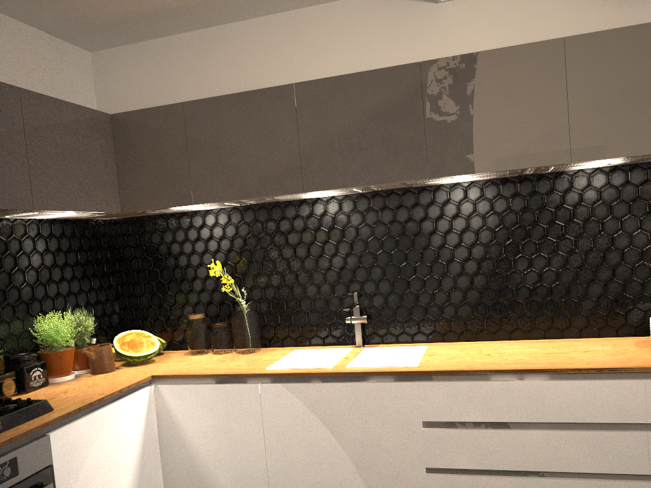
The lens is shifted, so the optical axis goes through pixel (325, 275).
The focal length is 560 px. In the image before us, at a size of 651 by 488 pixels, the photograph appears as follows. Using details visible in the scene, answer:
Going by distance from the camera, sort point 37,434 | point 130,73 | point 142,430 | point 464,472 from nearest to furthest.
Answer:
point 37,434 → point 464,472 → point 142,430 → point 130,73

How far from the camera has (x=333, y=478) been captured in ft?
8.35

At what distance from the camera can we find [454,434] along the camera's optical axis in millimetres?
2378

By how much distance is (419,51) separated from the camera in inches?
113

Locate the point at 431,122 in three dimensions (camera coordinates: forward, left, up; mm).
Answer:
(2541, -481, 689)

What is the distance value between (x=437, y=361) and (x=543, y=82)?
1.29 m

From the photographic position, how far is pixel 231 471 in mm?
2686

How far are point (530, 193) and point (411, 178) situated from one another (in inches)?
25.3

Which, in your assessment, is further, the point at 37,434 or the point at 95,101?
the point at 95,101

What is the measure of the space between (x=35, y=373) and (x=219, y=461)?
96cm

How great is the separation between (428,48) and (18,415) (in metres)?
2.49

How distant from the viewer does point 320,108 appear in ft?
8.78

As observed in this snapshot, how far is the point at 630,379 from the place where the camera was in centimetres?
218

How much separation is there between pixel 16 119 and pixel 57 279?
935mm

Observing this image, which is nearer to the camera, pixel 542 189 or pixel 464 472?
pixel 464 472

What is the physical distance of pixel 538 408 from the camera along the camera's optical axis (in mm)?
2275

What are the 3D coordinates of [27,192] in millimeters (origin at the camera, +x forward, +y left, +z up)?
(2411, 1279, 352)

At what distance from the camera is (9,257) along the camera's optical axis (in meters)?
2.72

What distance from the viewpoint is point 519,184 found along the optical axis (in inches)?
110

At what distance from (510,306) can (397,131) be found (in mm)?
1048

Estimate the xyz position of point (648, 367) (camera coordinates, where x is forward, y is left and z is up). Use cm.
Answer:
(215, -123, -35)

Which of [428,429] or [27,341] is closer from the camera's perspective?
[428,429]

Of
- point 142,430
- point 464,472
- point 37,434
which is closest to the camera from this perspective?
point 37,434
